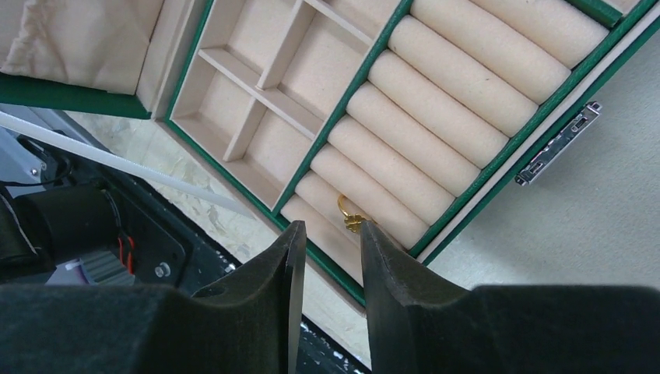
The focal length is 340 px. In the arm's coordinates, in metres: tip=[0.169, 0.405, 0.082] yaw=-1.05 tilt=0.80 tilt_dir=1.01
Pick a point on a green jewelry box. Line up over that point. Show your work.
Green jewelry box: at (287, 87)
Going straight down, the gripper lands at: (345, 219)
Gap right in the picture ≈ -0.039 m
Gap up in the picture ≈ 0.063 m
Picture right, in the arm's axes = (cos(yaw), sin(yaw)) = (cos(-1.05), sin(-1.05)) = (0.498, -0.867)
Picture up, in the arm's axes = (-sin(yaw), cos(yaw)) = (0.867, 0.498)
Move = gap right × picture right + gap up × picture up = -0.039 × (0.498, -0.867) + 0.063 × (0.867, 0.498) = (0.035, 0.065) m
Goal = tip + move = (0.169, 0.405) + (0.035, 0.065) = (0.204, 0.470) m
Distance to move = √(0.035² + 0.065²) = 0.074 m
Lined up already (within 0.02 m)? 0.074 ≥ 0.02, so no
